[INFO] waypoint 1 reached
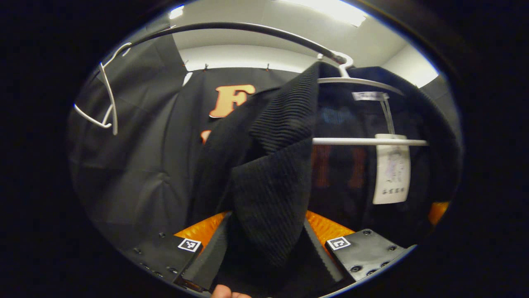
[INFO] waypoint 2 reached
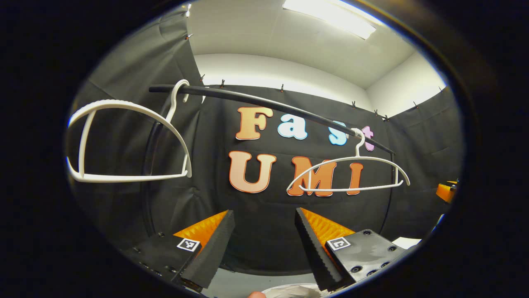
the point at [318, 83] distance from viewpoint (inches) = 58
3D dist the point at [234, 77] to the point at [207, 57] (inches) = 31
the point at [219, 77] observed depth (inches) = 52
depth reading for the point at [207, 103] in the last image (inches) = 39
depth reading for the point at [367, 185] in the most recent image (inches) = 32
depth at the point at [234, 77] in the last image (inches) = 52
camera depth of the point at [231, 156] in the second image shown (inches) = 36
